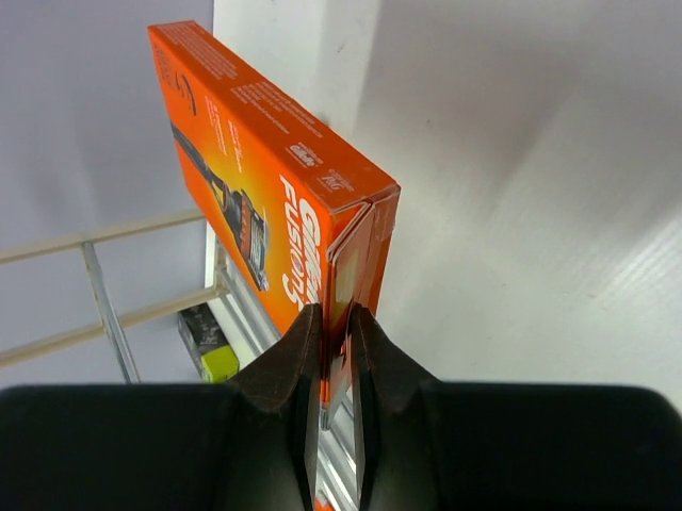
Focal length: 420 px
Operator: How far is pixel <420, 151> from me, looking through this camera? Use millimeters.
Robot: 274 mm
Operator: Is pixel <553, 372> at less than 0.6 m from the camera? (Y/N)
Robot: Y
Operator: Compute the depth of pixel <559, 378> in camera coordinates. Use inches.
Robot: 9.1 in
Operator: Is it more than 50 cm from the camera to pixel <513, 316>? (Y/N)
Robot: N
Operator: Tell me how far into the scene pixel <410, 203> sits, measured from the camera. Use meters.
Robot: 0.293 m
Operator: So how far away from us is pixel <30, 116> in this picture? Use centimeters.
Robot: 46.2 cm
